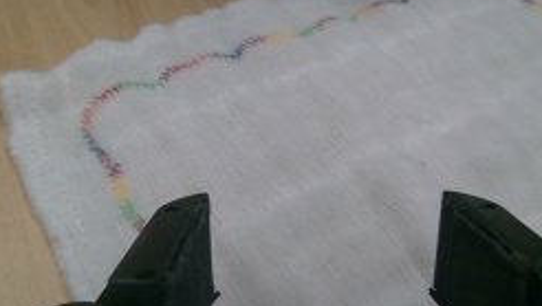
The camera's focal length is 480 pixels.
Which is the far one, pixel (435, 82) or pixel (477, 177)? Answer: pixel (435, 82)
